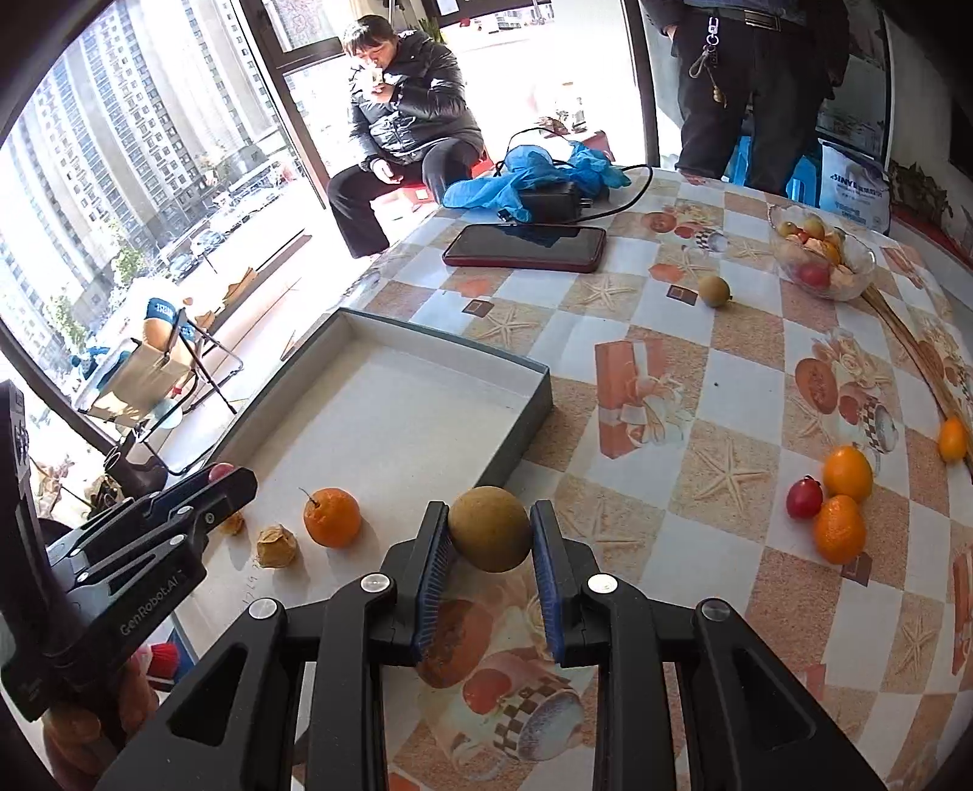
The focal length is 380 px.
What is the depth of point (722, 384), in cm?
22.0
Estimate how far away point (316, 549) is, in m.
0.215
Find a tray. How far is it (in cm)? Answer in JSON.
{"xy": [403, 415], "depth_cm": 26.3}
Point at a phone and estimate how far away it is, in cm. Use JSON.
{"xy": [562, 248], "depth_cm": 33.3}
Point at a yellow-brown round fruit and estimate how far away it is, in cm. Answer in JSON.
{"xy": [488, 520], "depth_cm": 10.3}
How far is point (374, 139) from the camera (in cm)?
111.5
